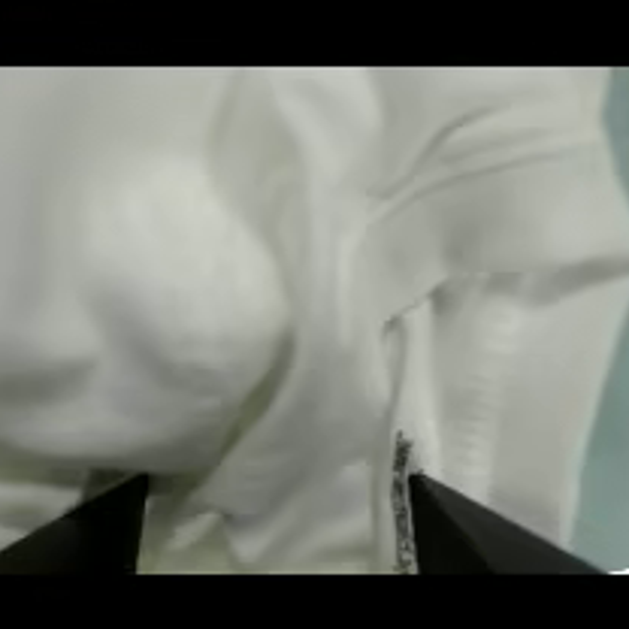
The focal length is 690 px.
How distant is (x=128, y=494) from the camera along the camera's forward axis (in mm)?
173

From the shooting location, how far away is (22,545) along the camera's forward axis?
0.136 metres

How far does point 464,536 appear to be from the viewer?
155 millimetres

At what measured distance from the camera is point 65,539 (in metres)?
0.140

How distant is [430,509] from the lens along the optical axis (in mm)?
176

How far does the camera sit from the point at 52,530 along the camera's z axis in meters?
0.144

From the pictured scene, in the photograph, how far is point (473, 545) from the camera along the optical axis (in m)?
0.149
